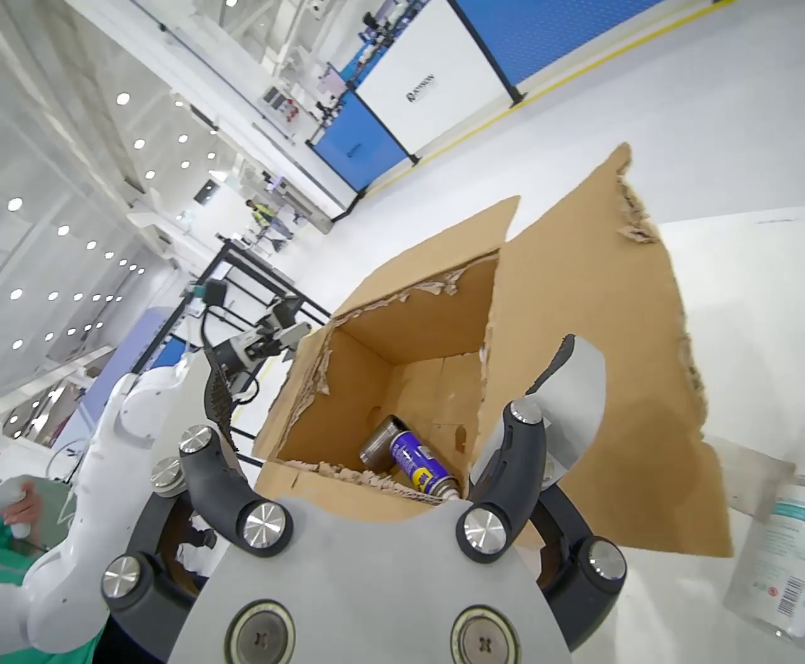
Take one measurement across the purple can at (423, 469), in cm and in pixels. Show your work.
Physical span ≈ 3.9 cm
Opposite edges: (411, 481), (436, 458)
Span in the image = √((436 − 411)² + (481 − 458)²) = 34 px
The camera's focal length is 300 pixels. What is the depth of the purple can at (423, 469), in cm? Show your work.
Depth = focal length × physical span ÷ span in the image = 300 × 3.9 ÷ 34 = 34.4 cm
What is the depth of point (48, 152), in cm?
349.9
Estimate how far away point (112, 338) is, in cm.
508.9
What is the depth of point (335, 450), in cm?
44.8
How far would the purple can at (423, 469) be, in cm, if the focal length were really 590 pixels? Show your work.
Depth = focal length × physical span ÷ span in the image = 590 × 3.9 ÷ 34 = 67.7 cm
